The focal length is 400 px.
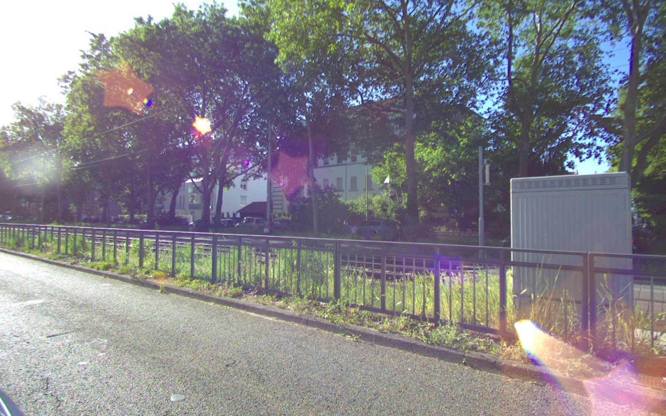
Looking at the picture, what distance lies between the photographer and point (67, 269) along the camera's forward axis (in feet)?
34.1

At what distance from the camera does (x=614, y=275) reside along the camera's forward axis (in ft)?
12.3

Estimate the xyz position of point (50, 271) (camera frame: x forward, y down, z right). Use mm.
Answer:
(10052, 1604, -7291)

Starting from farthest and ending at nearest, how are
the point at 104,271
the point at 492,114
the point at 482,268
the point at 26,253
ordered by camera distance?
the point at 492,114, the point at 26,253, the point at 482,268, the point at 104,271

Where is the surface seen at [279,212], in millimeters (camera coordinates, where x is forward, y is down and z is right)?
(58464, 628, -7873)

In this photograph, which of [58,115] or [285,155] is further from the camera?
[58,115]

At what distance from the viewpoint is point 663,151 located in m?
33.2

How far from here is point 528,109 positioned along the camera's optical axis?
23.4 m

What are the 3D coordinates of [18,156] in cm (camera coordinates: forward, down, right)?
(5439, -704, -4413)

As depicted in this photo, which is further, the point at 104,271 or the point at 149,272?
the point at 104,271

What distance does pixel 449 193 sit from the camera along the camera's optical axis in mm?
38726

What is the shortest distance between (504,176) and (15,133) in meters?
67.6

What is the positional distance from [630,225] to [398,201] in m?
42.7

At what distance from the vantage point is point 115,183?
4852 cm

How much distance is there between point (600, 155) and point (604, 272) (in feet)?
70.7

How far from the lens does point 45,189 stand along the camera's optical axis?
68.5 metres

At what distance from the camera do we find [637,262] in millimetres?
3598

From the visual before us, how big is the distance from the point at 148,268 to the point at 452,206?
3340 centimetres

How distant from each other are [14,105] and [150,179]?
96.1 feet

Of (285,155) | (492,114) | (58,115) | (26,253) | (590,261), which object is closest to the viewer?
(590,261)

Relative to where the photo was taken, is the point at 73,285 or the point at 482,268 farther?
the point at 482,268

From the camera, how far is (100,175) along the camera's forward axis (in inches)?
1912

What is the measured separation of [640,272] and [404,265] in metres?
9.87
